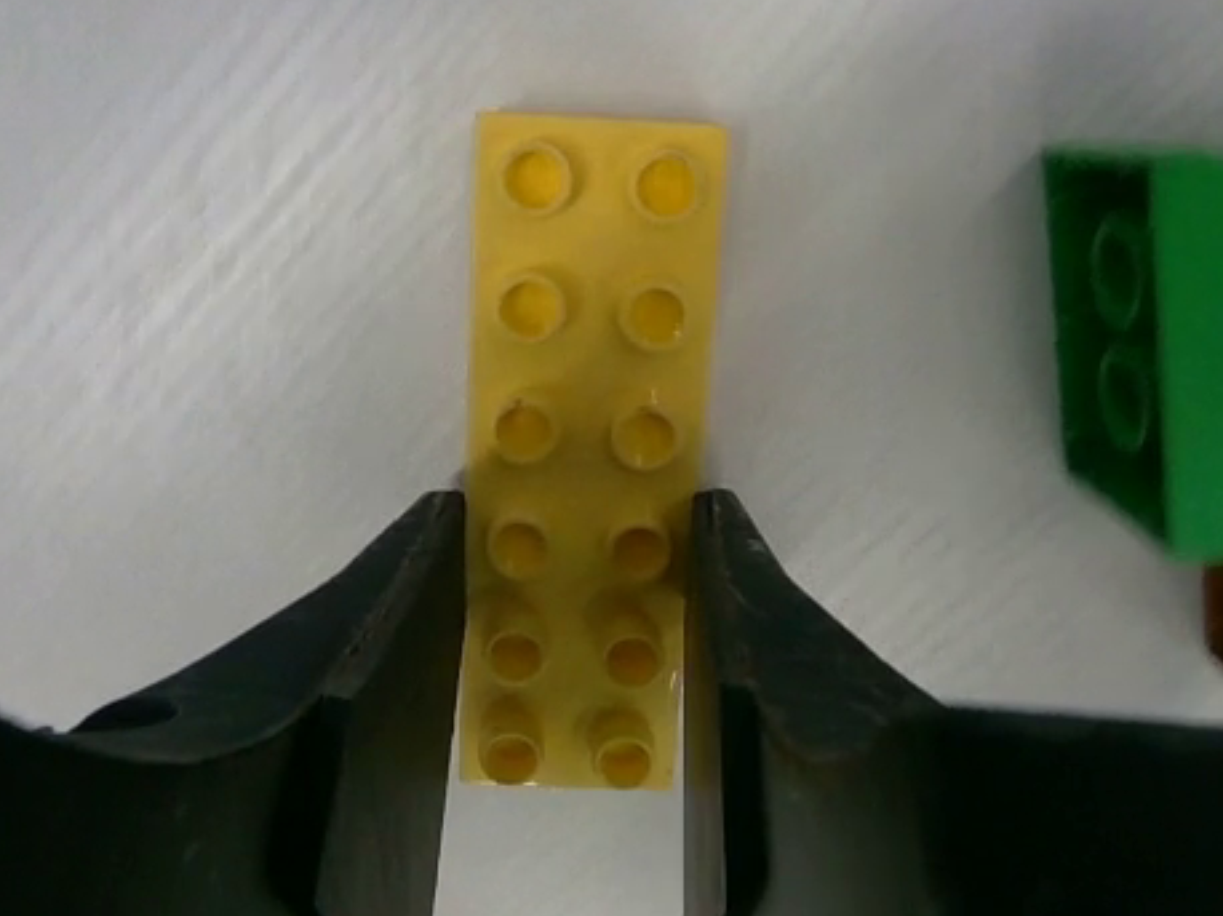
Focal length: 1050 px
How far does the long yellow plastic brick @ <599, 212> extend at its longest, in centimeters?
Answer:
8.9 cm
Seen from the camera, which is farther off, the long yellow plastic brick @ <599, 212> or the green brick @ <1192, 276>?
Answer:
the long yellow plastic brick
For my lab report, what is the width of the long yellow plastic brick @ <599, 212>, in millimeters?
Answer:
29 mm
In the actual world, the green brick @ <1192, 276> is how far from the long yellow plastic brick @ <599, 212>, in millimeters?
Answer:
65 mm
